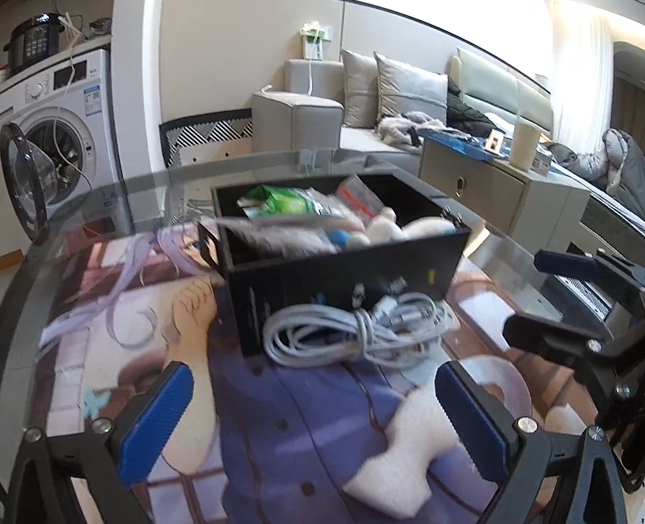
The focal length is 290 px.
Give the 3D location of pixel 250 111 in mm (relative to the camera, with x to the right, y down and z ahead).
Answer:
(-402, -862, 1451)

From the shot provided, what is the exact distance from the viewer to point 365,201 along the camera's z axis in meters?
0.211

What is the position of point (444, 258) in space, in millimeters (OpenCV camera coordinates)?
(91, -4, 203)

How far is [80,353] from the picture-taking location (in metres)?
0.158

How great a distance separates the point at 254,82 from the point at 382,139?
0.802 metres

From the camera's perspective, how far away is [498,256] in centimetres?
32.1

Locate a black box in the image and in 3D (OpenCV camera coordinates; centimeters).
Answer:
(345, 277), at (1.4, 0.9, 17.3)

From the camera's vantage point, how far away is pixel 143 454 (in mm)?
58

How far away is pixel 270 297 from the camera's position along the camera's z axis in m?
0.159

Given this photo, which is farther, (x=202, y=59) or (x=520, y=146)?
(x=202, y=59)

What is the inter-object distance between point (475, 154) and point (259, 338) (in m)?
0.783

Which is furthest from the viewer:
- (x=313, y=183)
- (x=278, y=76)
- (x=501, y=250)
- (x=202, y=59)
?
(x=278, y=76)

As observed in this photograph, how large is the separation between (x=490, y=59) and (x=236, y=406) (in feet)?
9.513

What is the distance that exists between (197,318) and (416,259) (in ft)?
0.552

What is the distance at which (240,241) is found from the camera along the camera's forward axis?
175 millimetres

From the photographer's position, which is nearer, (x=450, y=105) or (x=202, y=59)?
(x=202, y=59)

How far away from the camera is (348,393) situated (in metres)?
0.166

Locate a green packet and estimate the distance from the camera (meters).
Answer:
(284, 199), 0.178 meters

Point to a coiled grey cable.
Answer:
(355, 331)

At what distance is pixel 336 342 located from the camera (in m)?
0.197
